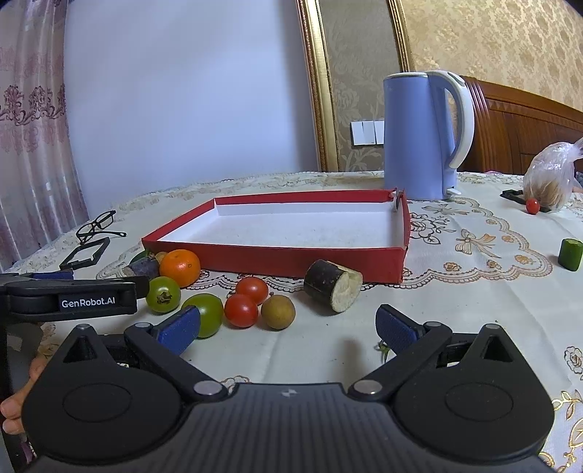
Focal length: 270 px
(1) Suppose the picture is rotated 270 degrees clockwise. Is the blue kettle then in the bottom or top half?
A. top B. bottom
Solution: A
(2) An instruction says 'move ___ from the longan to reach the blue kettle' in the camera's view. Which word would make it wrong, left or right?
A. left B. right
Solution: A
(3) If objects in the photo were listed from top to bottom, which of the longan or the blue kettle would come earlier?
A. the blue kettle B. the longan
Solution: A
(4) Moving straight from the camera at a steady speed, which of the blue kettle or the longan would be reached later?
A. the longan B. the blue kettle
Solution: B
